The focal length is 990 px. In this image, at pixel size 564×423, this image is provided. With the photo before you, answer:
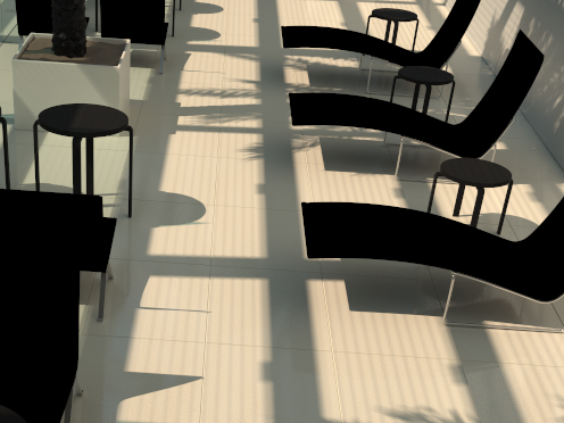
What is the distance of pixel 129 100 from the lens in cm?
1060

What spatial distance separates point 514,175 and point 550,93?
1.57 metres

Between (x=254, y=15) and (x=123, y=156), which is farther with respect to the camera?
(x=254, y=15)

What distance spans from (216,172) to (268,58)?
3898mm

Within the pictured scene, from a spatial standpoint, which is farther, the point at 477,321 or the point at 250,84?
the point at 250,84

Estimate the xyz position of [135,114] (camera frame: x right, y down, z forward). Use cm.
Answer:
(-148, -96, 1041)

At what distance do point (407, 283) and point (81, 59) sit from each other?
4.20 metres

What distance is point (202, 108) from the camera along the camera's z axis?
35.3ft

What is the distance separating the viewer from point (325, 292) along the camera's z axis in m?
7.16

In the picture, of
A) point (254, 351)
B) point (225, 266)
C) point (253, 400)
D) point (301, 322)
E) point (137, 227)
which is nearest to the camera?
point (253, 400)

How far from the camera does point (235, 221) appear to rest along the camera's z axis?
26.8 ft

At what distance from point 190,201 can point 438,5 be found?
8881mm

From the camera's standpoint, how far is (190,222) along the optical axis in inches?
318

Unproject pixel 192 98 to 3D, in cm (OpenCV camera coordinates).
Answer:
(-96, -117, 1105)

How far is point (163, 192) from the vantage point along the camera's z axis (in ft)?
28.2

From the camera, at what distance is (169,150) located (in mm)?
9536

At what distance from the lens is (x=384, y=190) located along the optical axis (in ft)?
29.8

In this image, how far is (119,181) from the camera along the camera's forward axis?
8737 mm

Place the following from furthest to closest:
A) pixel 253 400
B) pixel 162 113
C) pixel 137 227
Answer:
pixel 162 113 → pixel 137 227 → pixel 253 400

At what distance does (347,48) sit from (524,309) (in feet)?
16.8

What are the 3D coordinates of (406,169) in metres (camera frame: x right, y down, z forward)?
(1.14, -0.35, 9.61)

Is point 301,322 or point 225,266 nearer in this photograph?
point 301,322

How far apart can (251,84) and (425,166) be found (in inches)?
109
